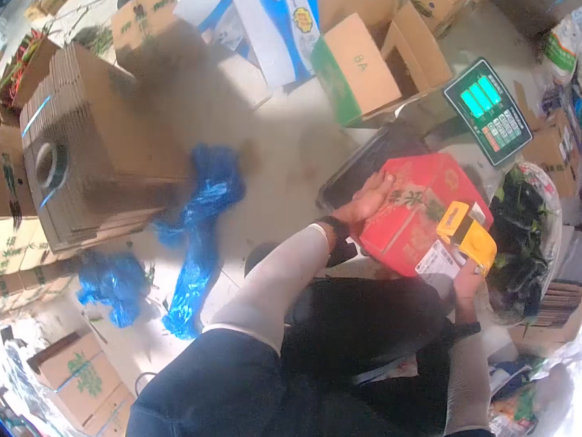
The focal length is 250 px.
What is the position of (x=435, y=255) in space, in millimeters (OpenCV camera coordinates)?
(277, 77, 418)

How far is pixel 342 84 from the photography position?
0.555 metres

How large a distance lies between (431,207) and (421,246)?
0.074m

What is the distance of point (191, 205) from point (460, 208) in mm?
657

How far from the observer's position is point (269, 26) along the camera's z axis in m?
0.562

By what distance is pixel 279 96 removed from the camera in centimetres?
72.1

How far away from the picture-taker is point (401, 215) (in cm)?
41.3

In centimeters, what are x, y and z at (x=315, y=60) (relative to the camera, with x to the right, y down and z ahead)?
(6.9, -46.0, 61.5)

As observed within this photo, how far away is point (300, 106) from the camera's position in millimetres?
725

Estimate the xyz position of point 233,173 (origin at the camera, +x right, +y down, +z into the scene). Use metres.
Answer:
(-0.170, -0.128, 0.697)

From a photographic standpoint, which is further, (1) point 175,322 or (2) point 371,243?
(1) point 175,322

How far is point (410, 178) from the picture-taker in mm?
455

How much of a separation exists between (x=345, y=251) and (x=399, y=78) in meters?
0.593

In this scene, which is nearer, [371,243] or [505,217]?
[371,243]

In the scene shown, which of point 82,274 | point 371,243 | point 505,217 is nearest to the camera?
point 371,243

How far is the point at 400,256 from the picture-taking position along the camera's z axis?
1.335 ft

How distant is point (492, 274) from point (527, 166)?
0.405 m

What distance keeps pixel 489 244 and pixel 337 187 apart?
0.389 metres

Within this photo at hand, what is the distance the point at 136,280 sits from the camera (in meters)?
0.725

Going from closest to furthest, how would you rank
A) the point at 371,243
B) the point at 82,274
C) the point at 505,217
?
the point at 371,243 < the point at 505,217 < the point at 82,274

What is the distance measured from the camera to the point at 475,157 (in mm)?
728

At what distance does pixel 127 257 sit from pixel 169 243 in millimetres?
181

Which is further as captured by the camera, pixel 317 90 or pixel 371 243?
pixel 317 90
